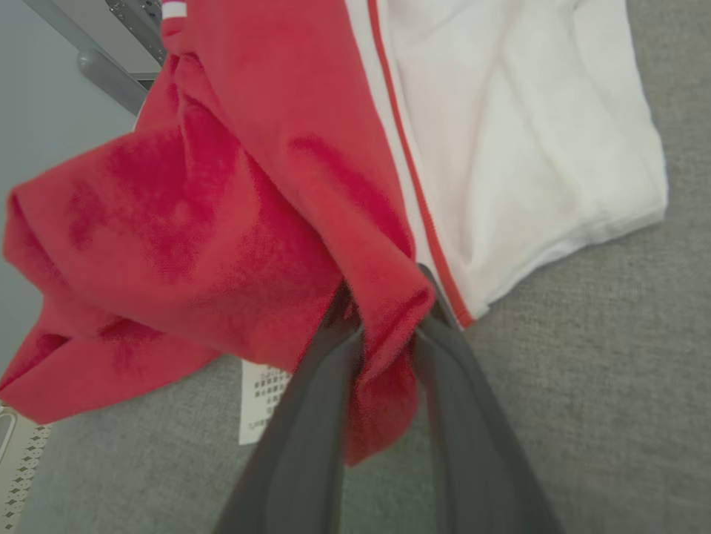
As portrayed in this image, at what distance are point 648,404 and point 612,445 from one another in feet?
0.038

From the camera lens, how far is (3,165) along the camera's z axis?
1.191ft

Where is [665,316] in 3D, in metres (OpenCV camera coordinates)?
(0.069, 0.011, 0.075)

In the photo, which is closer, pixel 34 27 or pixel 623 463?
pixel 623 463

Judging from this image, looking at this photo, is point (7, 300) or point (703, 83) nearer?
point (703, 83)

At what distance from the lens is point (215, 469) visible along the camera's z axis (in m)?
0.102

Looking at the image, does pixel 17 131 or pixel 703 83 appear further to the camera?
pixel 17 131

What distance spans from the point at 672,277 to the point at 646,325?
1.4 cm

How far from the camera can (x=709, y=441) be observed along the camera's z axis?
0.215 ft

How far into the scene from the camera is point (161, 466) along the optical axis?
10.9cm

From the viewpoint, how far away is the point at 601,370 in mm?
76

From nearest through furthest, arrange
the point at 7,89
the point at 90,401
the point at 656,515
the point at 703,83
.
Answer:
the point at 656,515 → the point at 703,83 → the point at 90,401 → the point at 7,89

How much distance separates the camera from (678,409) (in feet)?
0.226

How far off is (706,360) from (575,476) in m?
0.037

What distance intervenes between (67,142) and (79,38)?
124 mm

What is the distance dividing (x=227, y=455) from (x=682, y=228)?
13.1cm

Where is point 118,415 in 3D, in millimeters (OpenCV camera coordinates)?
(-81, 51, 128)

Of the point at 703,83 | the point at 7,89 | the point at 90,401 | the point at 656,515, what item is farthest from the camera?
the point at 7,89

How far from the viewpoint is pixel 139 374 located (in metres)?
0.129

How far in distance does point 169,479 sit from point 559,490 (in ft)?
0.337

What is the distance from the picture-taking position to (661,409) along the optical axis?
70mm

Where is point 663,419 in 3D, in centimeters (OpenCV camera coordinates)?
(6.3, 3.2, 6.9)

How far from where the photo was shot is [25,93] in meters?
0.369
